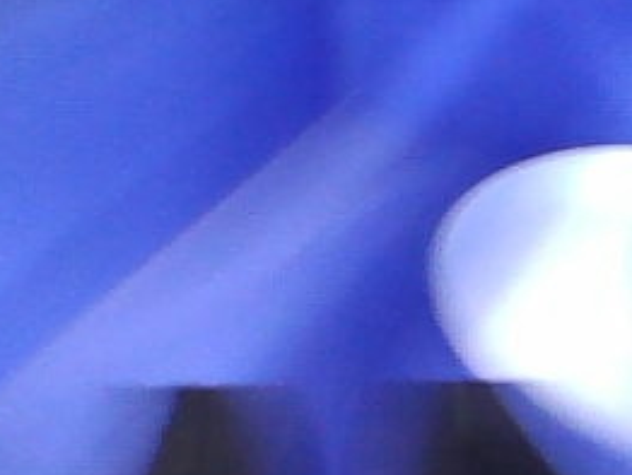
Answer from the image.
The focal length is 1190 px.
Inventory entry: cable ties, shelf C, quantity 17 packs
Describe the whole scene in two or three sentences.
A smooth, blurry blue surface fills most of the view, with a lighter diagonal band running across it. A bright white rounded object is partly visible at the right edge. Two dark shapes, possibly parts of the gripper, rise from the bottom edge.

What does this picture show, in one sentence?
It shows a blurry close-up of a blue surface with a white rounded object at the right and two dark shapes at the bottom.

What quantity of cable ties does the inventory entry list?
17 packs

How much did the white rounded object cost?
The photo can't tell.

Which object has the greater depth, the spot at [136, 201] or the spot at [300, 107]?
The spot at [300, 107].

